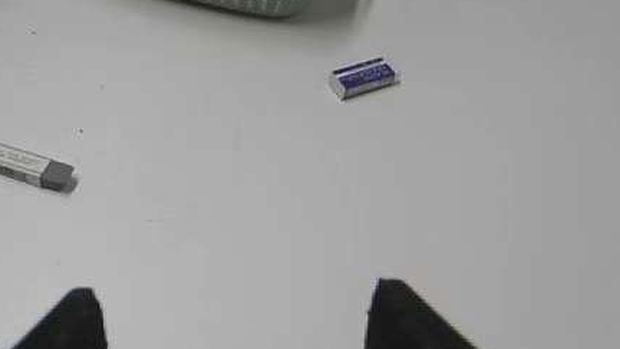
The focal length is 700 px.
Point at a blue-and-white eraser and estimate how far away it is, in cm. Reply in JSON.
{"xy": [373, 75], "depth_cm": 48.2}
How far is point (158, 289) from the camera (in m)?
0.37
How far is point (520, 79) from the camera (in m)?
0.51
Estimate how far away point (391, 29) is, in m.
0.53
